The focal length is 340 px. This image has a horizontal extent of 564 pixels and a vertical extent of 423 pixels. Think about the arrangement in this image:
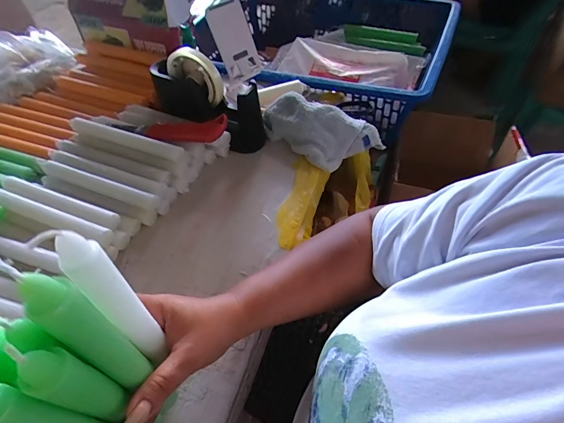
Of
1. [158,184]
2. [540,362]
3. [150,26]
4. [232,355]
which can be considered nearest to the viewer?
[540,362]

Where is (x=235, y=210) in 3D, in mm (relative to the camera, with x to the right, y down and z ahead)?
(-66, -1, 479)

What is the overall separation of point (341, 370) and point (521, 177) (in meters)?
0.184

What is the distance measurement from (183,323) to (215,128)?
0.297m

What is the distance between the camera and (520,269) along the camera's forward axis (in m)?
0.196

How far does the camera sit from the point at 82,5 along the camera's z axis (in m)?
0.647

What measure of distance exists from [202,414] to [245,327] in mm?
103

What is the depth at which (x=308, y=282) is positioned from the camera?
0.335 meters

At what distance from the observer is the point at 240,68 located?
581 millimetres

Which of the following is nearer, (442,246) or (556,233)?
(556,233)

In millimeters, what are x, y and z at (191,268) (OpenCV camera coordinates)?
(-113, 71, 427)

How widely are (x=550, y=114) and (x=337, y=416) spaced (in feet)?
4.156

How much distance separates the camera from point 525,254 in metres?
0.198

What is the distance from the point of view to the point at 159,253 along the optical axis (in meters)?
0.439

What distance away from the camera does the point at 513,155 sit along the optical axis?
774mm

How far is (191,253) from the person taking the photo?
17.42 inches

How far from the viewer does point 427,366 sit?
20.5 cm

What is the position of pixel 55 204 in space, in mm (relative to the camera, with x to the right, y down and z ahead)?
(-295, -9, 445)

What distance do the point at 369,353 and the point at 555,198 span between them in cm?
15.1

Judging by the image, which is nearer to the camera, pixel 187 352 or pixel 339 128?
pixel 187 352

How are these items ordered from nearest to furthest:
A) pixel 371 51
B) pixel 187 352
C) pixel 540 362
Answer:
pixel 540 362, pixel 187 352, pixel 371 51

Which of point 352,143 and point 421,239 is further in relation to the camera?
point 352,143

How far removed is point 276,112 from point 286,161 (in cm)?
8.5
